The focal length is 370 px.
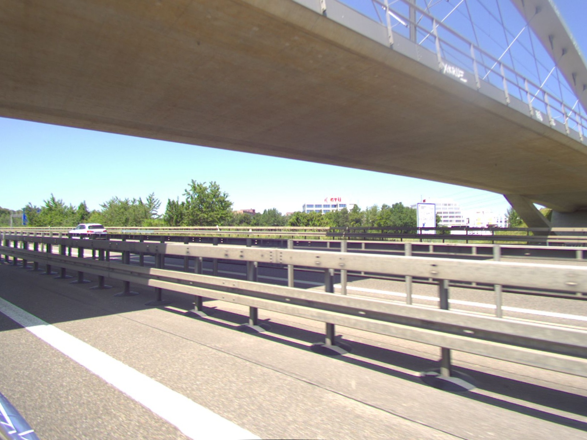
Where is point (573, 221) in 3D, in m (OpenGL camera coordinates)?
(37.88, -0.22, -50.27)

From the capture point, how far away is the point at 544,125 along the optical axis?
51.9ft

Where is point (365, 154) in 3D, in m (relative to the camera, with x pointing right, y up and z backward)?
(3.99, 3.57, -20.47)

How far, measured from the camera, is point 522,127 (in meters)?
15.3

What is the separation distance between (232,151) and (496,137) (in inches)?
496

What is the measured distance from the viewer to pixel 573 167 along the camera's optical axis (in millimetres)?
24359

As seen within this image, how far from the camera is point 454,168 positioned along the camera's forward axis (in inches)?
1001

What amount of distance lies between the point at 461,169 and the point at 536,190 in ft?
52.6

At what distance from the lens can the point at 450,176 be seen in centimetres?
2898

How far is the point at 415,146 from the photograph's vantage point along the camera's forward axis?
1882cm

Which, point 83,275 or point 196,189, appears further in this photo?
point 196,189

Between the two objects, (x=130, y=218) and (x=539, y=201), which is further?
(x=130, y=218)

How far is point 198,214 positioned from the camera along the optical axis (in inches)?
1645

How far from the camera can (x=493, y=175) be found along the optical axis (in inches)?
1118

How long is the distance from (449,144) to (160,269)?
14610 millimetres

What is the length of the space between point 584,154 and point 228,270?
2124 centimetres

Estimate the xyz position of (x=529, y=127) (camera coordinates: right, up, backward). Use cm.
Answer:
(978, 371, -1535)

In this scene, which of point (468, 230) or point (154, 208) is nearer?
point (468, 230)

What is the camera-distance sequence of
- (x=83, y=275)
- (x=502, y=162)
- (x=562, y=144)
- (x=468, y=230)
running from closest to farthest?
(x=83, y=275) → (x=562, y=144) → (x=468, y=230) → (x=502, y=162)

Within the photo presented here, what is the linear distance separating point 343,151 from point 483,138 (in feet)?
22.1

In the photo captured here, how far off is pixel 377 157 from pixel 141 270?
48.0ft

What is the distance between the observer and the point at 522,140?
17.4m

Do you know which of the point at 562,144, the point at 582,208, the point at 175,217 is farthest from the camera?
the point at 582,208
